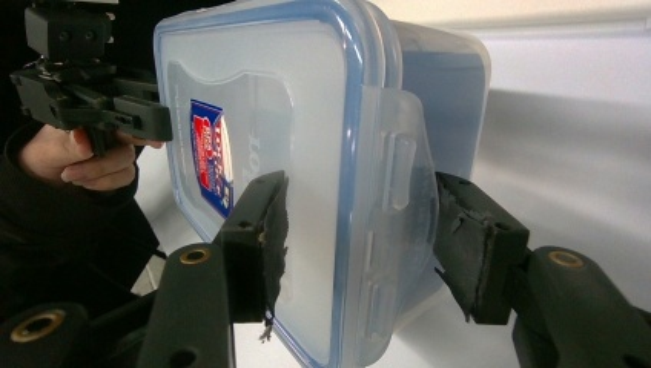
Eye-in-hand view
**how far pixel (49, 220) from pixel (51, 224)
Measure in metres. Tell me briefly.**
Around 0.007 m.

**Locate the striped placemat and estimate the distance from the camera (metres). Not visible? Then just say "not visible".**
not visible

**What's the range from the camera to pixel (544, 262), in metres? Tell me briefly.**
Around 0.066 m.

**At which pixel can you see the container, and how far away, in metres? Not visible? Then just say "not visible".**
(307, 115), 0.092 m

